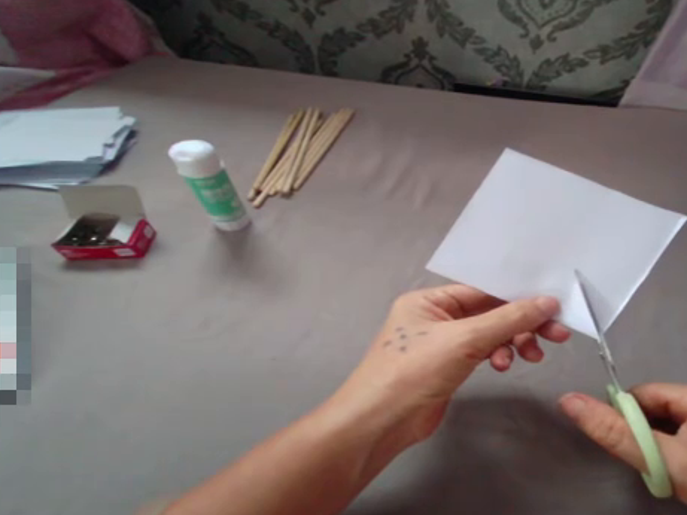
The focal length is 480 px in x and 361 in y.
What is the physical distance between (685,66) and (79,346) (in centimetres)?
73.1

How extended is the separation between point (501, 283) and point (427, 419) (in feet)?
0.31

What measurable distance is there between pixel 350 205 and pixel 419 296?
0.735 ft

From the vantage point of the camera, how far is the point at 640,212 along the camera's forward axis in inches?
8.60

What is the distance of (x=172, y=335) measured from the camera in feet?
1.19

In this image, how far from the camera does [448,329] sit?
217mm

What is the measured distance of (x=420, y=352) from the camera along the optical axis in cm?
21.3

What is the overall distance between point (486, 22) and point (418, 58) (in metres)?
0.13

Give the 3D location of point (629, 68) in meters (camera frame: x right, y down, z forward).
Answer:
(0.425, -0.378, 0.616)

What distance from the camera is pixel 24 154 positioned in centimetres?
51.0

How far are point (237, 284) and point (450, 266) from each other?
19.7cm

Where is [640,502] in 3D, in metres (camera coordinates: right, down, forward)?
(0.159, 0.176, 0.235)

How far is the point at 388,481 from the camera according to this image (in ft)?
0.87

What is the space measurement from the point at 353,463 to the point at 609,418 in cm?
11.6

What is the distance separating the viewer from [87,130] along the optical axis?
0.54 metres

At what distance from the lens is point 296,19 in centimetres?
75.3

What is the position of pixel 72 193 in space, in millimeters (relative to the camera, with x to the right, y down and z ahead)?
(-204, -69, 441)

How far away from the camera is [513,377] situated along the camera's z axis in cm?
29.8
